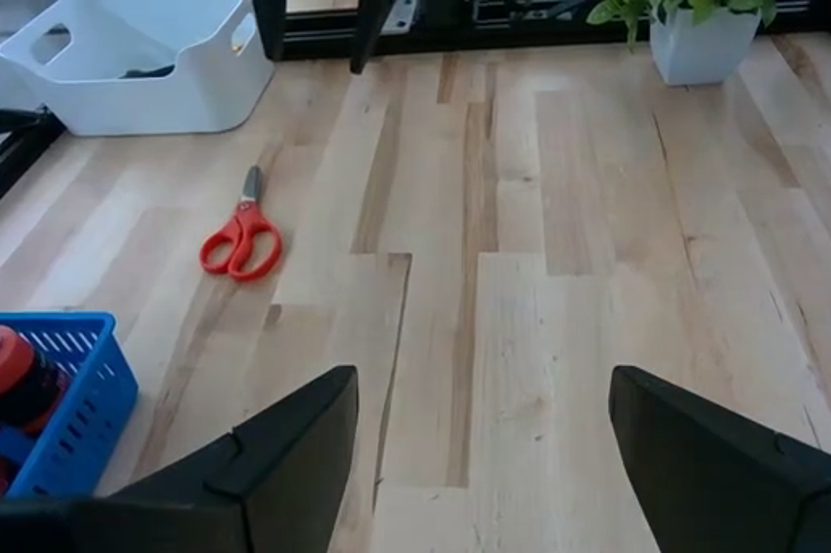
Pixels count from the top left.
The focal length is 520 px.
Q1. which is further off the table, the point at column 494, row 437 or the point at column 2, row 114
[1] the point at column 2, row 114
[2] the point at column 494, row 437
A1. [1]

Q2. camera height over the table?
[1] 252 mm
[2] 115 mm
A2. [1]

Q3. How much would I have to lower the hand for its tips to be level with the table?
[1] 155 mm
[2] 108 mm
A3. [1]

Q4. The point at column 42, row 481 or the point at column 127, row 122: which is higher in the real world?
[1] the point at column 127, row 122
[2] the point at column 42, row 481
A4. [2]

